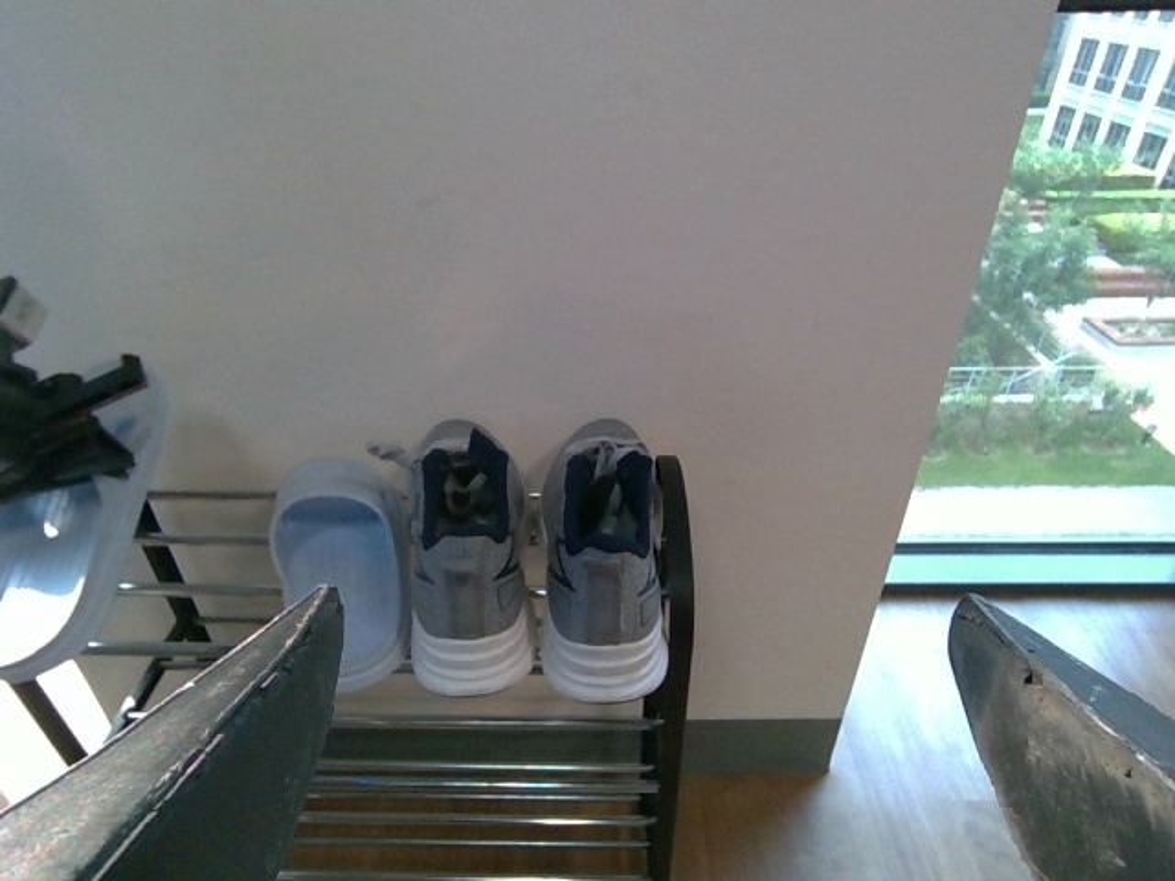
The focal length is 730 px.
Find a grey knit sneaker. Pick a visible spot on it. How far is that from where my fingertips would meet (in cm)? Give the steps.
Where the fingertips would meet: at (645, 613), depth ≈ 10.0 cm
Grey knit sneaker: at (470, 604), depth ≈ 50.6 cm
Forward = object depth − fingertip depth = 50.6 − 10.0 = 40.6 cm
Right of the fingertips ≈ -8.9 cm
Down from the fingertips ≈ 8.5 cm
Distance = √(forward² + right² + down²) = √(40.6² + (-8.9)² + 8.5²) = 42.4 cm
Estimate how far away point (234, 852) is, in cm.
7.4
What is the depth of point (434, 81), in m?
0.519
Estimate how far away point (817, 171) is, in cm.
55.6
